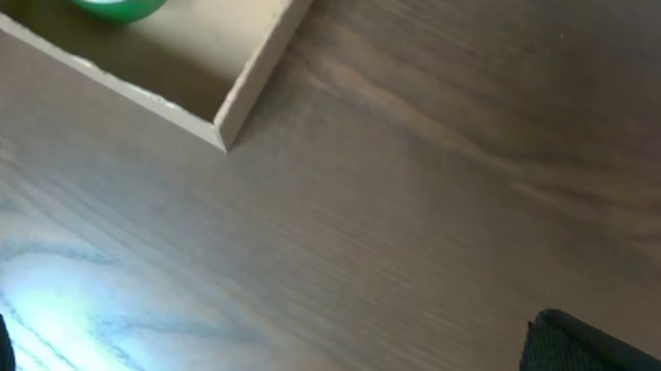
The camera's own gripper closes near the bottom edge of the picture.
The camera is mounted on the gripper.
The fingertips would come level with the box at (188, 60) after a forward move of 32.1 centimeters.
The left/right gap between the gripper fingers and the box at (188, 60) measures 5.7 centimeters left.
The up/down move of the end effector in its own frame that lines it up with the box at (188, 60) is 3.1 centimeters down.
